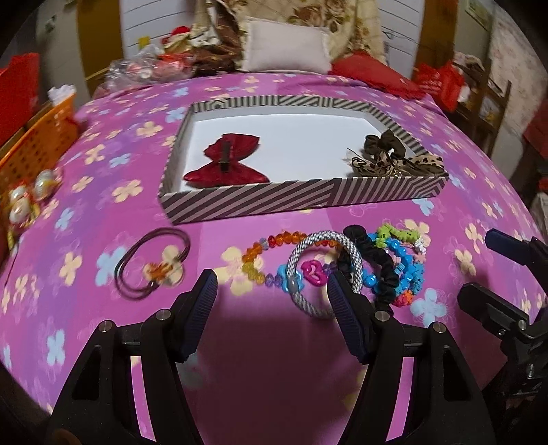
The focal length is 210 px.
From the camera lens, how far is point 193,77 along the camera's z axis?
2.346 ft

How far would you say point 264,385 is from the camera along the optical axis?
0.345ft

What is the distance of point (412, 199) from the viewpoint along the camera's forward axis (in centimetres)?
21.8

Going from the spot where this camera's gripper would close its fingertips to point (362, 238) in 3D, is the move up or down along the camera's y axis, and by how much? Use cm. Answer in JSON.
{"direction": "up", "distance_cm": 2.4}

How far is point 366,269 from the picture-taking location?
16.0 cm

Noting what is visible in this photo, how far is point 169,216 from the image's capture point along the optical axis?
16.9 centimetres

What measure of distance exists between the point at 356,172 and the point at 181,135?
0.721 ft

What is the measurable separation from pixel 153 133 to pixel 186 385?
0.357 metres

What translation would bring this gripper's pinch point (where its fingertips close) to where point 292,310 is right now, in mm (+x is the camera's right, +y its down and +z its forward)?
(15, 26, 8)

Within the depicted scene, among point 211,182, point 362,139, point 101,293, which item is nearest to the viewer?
point 101,293

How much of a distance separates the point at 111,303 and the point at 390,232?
0.255m

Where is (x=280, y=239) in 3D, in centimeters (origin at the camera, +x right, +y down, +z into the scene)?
(0.8, 1.3, 17.1)

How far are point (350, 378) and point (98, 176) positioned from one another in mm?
376

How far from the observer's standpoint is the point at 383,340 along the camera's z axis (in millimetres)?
60

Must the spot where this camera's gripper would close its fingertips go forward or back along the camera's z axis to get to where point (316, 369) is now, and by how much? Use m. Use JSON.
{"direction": "back", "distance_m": 0.019}

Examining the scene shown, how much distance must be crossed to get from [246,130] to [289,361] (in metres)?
0.290

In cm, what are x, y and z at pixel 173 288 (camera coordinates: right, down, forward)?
(-7.4, 4.9, 14.3)

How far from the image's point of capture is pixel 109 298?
0.428 feet

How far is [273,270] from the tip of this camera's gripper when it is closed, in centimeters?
2.7

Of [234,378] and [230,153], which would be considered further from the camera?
[230,153]

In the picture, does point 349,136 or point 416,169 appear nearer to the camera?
point 416,169

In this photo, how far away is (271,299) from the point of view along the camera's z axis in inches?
5.65

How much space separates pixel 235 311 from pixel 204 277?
0.148ft

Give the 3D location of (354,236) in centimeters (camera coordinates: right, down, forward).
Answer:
(6.4, 0.9, 15.3)

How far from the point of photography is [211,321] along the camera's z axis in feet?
0.429

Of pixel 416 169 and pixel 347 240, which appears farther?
pixel 416 169

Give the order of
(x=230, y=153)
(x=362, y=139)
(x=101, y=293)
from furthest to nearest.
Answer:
(x=362, y=139) > (x=230, y=153) > (x=101, y=293)
